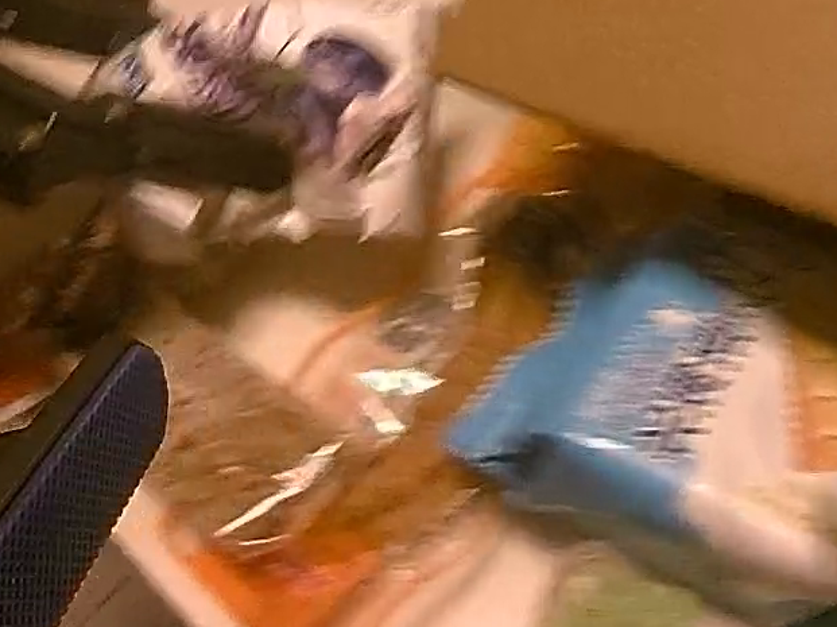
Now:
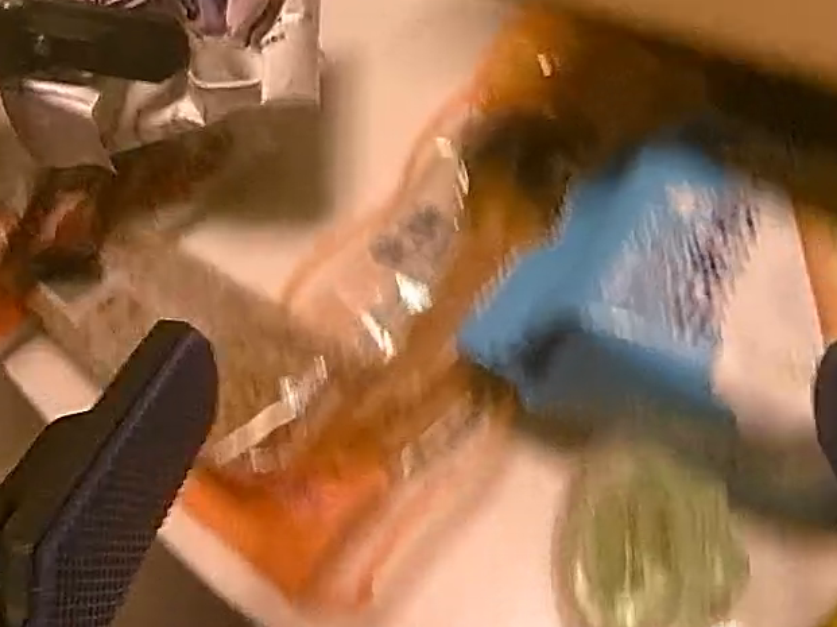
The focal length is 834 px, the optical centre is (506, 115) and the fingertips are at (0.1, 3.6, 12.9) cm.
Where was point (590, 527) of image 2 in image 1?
[563, 626]
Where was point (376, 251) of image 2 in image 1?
[384, 336]
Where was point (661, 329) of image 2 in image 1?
[638, 446]
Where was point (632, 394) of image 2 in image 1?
[609, 504]
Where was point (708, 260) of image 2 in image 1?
[689, 382]
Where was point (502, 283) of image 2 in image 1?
[495, 383]
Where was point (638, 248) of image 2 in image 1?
[622, 365]
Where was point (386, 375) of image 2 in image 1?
[382, 462]
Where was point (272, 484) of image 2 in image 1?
[271, 558]
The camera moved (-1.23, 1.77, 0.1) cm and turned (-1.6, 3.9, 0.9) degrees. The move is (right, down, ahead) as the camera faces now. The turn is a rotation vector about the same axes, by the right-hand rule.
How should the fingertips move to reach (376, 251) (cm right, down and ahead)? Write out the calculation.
Same point in image 1: (384, 336)
Lens distortion: small
With the camera's turn undone = (384, 336) rotated by (1.6, -3.9, -0.9) degrees = (330, 316)
Shift in y = 316 - 251 = 65 px
Pixels from centre = 316 - 115 = 201 px
Depth = (focal length · move down - pixels from centre · move ahead) / shift = (834 · 1.77 - 201 · 0.1) / 65 = (1476.18 - 20.1) / 65 = 1456.08 / 65 = 22.4 cm
Right of the camera = (x - centre x) · depth / focal length = (376 - 506) · 22.4 / 834 = -3.5 cm
Down from the camera = (y - centre y) · depth / focal length = (251 - 115) · 22.4 / 834 = 3.7 cm
From the fingertips = (right, down, depth) - fingertips = (-3.5, 3.7, 22.4) - (0.1, 3.6, 12.9) = (-3.6, 0.1, 9.5) cm
Would closing now pinch that exact spot? no
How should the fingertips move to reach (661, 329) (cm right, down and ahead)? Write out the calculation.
Same point in image 1: (638, 446)
Lens distortion: too large to triangulate
Depth ≈ 14.1 cm
Right of the camera ≈ 2.7 cm
Down from the camera ≈ 3.8 cm
From the fingertips = (right, down, depth) - fingertips = (2.7, 3.8, 14.1) - (0.1, 3.6, 12.9) = (2.6, 0.2, 1.2) cm
Would closing now pinch that exact spot? maybe
